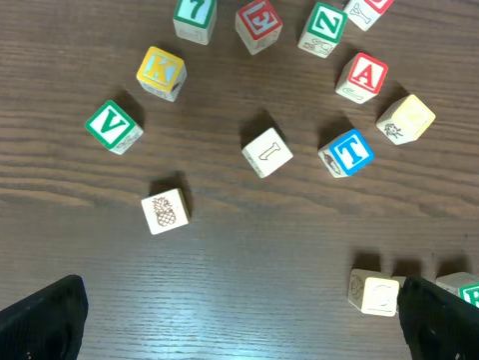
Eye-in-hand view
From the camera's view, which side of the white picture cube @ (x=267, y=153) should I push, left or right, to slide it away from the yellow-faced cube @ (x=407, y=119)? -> Right.
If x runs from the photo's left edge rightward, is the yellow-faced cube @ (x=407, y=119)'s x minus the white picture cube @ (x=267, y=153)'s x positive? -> Yes.
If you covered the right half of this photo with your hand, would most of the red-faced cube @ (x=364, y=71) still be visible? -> No.
